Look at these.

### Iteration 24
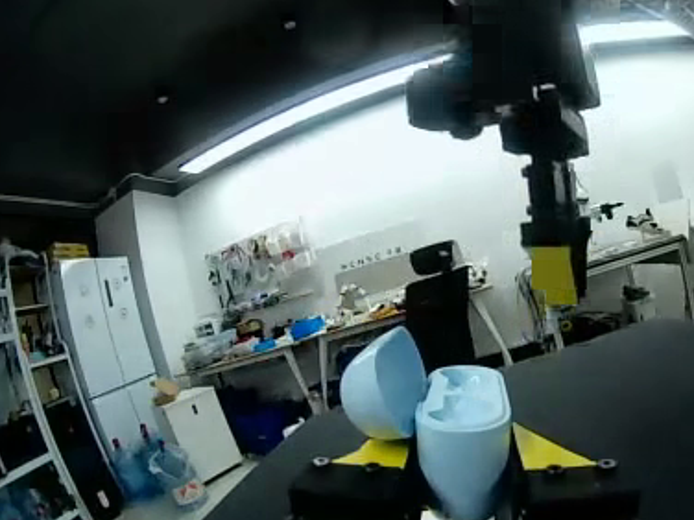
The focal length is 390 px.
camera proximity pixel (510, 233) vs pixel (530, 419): Pixel (530, 419)
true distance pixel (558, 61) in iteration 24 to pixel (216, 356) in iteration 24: 3.46 m

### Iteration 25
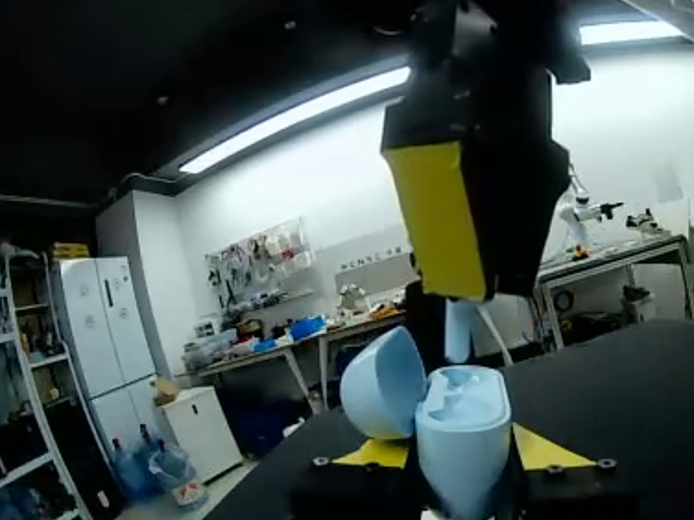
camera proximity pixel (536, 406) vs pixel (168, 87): Pixel (536, 406)

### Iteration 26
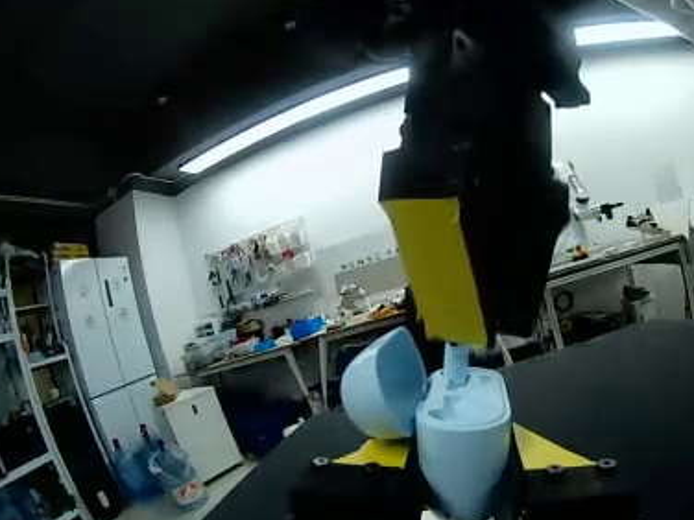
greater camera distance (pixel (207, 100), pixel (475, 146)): Pixel (207, 100)
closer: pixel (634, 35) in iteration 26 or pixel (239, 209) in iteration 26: Pixel (634, 35) in iteration 26

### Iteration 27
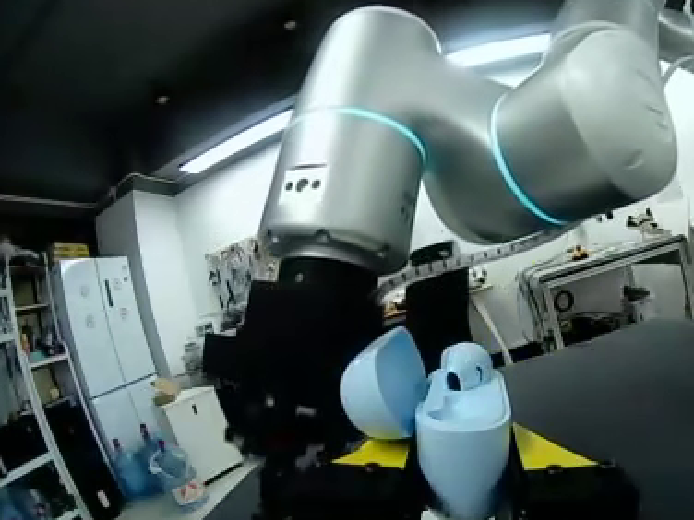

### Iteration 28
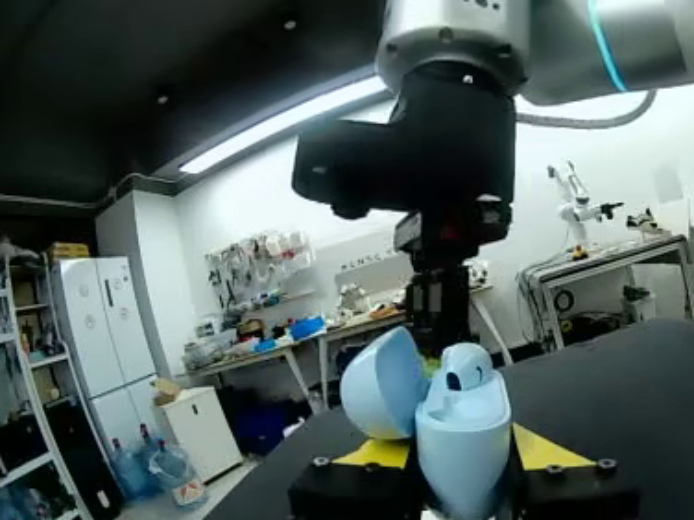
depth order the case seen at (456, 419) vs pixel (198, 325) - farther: Pixel (198, 325)
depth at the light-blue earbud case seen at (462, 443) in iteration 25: 0.09 m
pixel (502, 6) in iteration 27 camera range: 2.50 m
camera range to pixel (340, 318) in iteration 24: 3.15 m
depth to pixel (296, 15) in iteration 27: 2.78 m
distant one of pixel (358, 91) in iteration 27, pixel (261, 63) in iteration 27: Pixel (261, 63) in iteration 27
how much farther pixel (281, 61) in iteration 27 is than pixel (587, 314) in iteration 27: 0.74 m
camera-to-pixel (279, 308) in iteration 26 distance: 3.52 m
